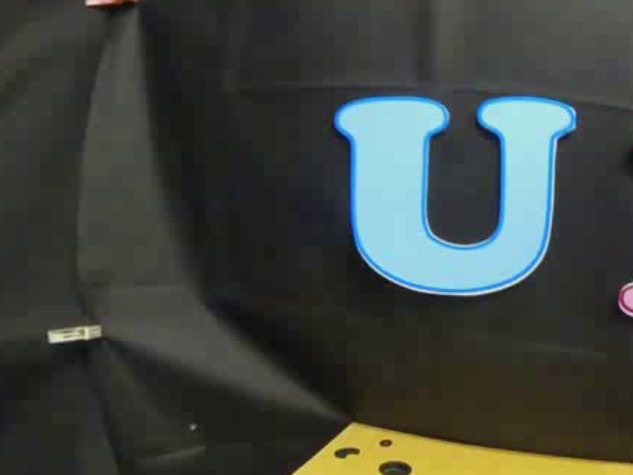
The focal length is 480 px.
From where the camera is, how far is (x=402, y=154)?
0.695 m

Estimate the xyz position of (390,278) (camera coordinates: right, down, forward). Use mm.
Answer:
(114, 71, 724)

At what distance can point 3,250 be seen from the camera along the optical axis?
656 millimetres

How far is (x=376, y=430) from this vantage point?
31.23 inches

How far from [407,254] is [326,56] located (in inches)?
15.72

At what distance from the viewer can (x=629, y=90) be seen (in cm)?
53.9

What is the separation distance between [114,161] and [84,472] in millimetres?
623

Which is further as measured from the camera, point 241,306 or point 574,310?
point 241,306

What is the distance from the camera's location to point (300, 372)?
816 millimetres

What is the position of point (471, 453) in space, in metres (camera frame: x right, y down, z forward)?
(0.255, 0.415, 0.689)

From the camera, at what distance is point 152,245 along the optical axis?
2.789ft

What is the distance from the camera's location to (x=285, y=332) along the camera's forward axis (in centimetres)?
82.3

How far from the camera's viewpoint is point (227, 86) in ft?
2.744

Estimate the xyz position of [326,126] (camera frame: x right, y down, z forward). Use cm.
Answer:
(1.3, -20.7, 75.4)

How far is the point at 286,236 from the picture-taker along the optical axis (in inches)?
31.64

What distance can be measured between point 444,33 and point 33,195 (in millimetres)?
729

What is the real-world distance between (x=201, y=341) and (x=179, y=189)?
0.330 meters

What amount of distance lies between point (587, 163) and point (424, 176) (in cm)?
24.2

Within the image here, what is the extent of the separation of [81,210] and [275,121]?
0.380 m

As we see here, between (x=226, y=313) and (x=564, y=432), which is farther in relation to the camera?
(x=226, y=313)

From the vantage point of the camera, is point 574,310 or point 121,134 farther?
point 121,134
